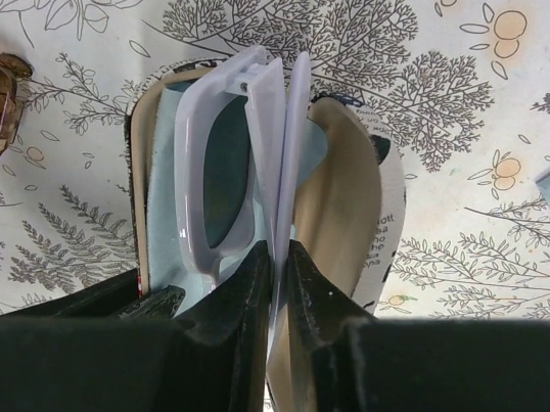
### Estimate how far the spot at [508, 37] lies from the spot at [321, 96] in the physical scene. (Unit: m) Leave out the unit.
0.069

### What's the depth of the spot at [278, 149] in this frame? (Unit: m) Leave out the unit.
0.131

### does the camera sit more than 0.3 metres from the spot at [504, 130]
No

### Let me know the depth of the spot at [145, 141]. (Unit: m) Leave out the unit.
0.137

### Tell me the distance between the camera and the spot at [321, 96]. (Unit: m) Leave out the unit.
0.156

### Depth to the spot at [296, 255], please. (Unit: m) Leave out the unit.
0.128

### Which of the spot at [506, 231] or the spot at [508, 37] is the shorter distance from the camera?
spot at [508, 37]

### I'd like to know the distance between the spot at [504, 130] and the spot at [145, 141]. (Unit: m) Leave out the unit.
0.139

